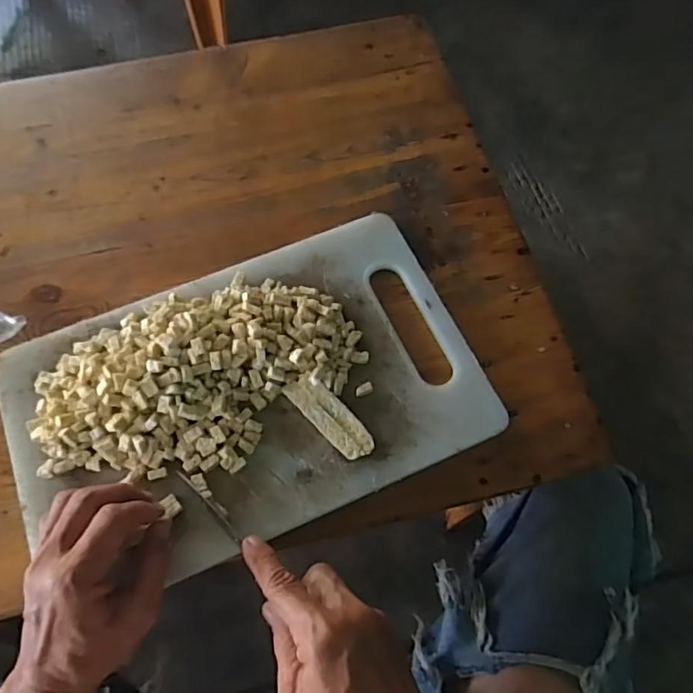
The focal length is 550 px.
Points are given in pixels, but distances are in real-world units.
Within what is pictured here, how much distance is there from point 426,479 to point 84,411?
0.953ft

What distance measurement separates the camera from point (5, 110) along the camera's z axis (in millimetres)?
633

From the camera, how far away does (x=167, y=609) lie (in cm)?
94.8

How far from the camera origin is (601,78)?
1.48m

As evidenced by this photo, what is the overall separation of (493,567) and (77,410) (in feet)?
1.32

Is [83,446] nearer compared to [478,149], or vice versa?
[83,446]

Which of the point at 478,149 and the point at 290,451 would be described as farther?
the point at 478,149

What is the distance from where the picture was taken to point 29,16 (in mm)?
1674

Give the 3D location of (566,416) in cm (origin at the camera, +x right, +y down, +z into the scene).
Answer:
(19.5, 6.2, 49.0)

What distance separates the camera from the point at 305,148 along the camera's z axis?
61.7 centimetres

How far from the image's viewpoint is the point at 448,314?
0.51m

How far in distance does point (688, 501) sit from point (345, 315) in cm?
91.6

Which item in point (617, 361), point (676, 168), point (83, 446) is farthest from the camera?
point (676, 168)

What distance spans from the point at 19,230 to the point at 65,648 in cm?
41.6

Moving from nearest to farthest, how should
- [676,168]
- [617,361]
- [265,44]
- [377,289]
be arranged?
[377,289], [265,44], [617,361], [676,168]

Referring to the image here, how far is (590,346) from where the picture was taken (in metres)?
1.25

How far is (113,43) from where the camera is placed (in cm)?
160.6

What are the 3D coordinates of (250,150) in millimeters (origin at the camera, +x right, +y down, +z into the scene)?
(-108, -219, 612)

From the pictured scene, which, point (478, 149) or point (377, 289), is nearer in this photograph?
point (377, 289)

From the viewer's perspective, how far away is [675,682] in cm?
94.1

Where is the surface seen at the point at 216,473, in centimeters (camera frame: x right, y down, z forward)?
(-10.8, 10.5, 45.2)

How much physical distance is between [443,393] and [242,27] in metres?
1.60

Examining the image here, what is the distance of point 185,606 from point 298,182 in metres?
0.77
